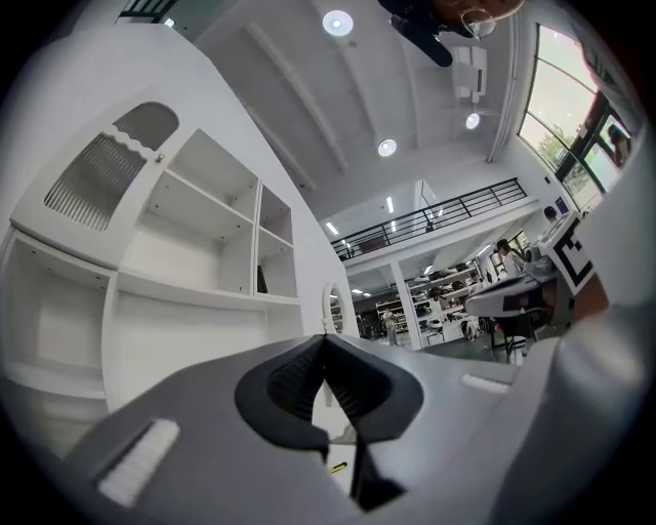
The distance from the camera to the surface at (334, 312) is 6.1 feet.
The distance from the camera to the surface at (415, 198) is 16.7 feet.
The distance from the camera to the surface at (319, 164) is 15.8 feet.
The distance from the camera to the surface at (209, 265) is 2.0 feet.
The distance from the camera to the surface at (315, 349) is 0.3 feet.
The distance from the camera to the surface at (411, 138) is 13.2 feet.
